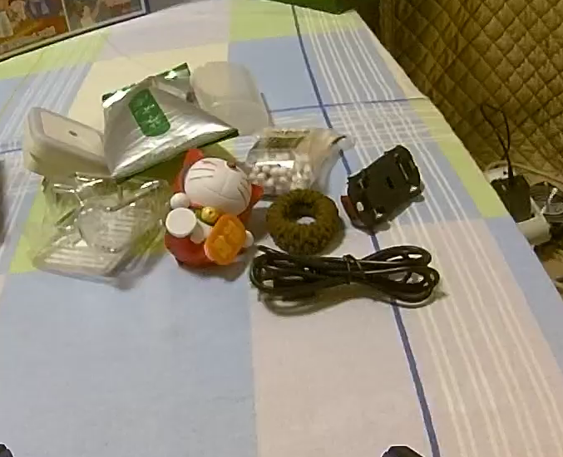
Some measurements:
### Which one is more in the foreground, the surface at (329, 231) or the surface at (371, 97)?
The surface at (329, 231)

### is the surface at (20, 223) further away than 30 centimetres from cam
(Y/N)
Y

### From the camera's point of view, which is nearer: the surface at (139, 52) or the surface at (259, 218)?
The surface at (259, 218)

